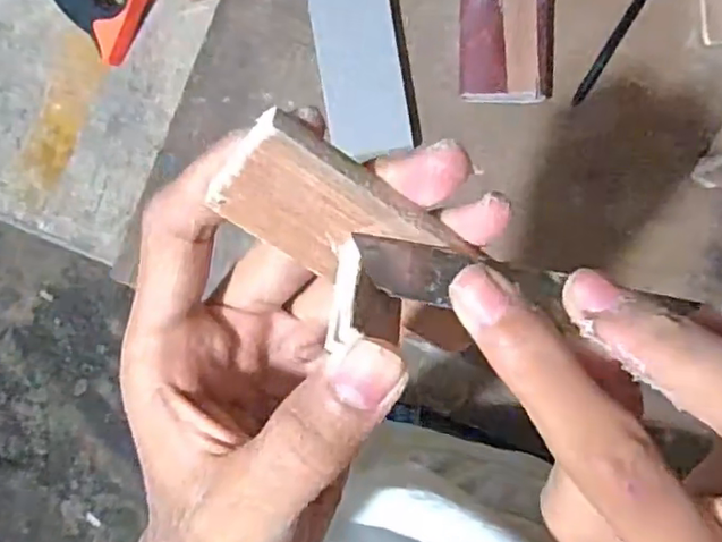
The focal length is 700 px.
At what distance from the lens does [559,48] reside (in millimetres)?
541

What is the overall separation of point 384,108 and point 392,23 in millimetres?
65

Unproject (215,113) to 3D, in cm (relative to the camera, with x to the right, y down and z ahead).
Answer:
(-11.7, -12.7, 56.2)

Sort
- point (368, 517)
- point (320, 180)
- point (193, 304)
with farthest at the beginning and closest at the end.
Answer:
point (368, 517) > point (193, 304) > point (320, 180)

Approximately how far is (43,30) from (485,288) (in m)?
0.606

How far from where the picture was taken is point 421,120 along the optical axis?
0.548 meters

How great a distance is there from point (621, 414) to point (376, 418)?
5.2 cm

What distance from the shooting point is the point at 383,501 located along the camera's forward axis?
40.4cm

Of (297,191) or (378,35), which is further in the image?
(378,35)

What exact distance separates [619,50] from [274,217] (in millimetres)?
459

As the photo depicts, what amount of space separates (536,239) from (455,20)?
185mm

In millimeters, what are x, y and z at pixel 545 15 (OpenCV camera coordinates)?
(139, -193, 519)

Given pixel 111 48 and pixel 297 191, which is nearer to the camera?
pixel 297 191

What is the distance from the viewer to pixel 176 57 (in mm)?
626

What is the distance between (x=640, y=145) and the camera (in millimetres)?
532

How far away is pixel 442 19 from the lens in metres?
0.550

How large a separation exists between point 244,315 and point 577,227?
1.308 feet

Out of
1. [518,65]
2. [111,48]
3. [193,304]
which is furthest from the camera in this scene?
[111,48]

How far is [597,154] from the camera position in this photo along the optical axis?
0.539 metres

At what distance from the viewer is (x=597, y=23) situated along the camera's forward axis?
1.771 feet

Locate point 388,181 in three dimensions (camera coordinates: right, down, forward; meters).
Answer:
(0.007, -0.022, 0.169)

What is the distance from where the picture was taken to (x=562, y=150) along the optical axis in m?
0.543
